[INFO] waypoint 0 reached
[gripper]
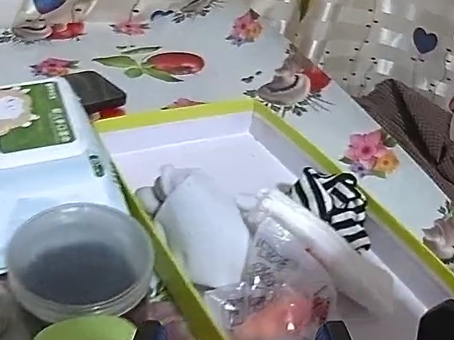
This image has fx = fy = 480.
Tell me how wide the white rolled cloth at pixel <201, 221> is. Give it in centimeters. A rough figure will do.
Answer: 5 cm, roughly.
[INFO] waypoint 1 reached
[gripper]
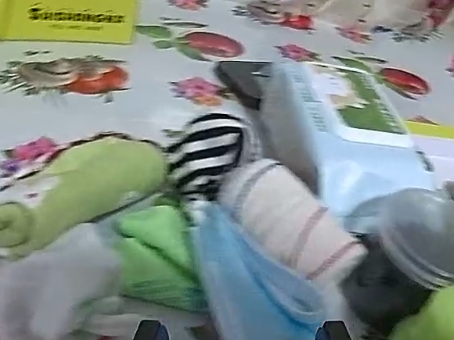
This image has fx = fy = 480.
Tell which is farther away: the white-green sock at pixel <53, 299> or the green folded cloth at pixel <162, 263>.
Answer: The green folded cloth lies farther out.
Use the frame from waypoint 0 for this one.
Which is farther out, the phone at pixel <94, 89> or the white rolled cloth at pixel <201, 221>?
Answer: The phone is deeper.
